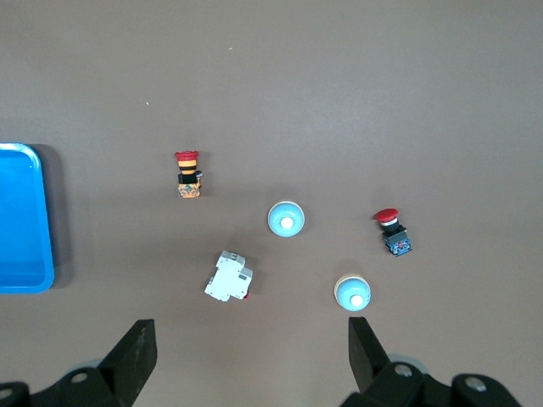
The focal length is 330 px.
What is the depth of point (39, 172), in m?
0.542
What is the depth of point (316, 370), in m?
0.636
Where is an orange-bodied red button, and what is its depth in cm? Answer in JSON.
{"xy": [187, 174], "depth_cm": 54.4}
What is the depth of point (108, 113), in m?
0.554
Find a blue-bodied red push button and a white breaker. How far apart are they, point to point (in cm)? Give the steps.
Blue-bodied red push button: at (394, 231), depth ≈ 56.1 cm
White breaker: at (230, 276), depth ≈ 56.6 cm
Offset in the image plane ≈ 29.3 cm
Depth offset = 56.6 − 56.1 = 0.5 cm
Distance = √(offset in the image plane² + depth offset²) = √(29.3² + 0.5²) = 29.3 cm
